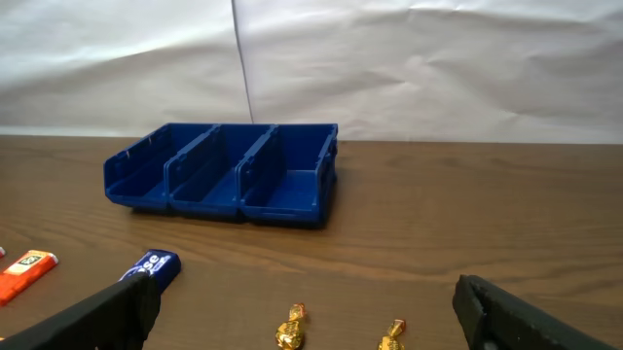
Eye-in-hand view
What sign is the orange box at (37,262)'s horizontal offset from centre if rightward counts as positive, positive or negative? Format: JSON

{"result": "negative"}

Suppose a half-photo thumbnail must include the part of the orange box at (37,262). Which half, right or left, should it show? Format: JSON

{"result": "left"}

